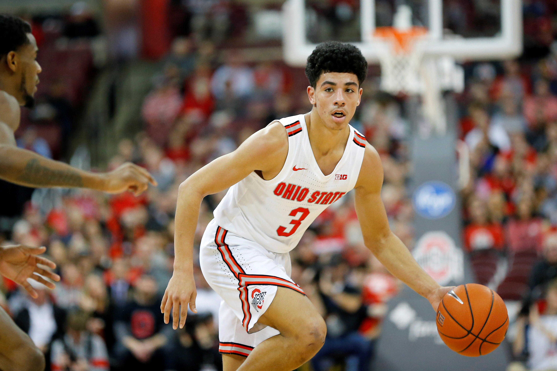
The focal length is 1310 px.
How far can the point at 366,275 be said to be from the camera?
1708 cm

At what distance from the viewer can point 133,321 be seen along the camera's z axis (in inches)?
640

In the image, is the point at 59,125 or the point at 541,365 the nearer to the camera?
the point at 541,365

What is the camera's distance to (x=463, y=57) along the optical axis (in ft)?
62.1

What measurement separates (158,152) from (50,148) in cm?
405

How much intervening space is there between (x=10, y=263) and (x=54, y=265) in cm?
33

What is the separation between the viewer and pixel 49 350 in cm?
1664

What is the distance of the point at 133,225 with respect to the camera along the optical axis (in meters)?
21.4

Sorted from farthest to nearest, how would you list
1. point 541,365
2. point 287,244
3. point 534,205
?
point 534,205, point 541,365, point 287,244

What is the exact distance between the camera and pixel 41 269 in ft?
27.8

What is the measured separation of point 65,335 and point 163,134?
1110 centimetres

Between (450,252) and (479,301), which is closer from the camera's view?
(479,301)

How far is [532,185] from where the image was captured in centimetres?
1947

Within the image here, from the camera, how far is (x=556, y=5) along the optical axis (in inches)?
1177

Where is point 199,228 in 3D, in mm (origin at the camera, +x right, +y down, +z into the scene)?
(-1187, 640, 19672)

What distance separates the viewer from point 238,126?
26250 mm

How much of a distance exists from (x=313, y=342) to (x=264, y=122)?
1905cm

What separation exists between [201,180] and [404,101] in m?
19.2

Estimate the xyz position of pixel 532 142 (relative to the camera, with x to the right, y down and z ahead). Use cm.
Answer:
(436, -73, 2242)

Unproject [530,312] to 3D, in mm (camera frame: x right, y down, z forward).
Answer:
(2846, 1430, 14766)

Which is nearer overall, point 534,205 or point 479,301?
point 479,301

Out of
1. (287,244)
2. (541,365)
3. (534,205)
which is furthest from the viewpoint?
(534,205)

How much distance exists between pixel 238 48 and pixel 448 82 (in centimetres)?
1141
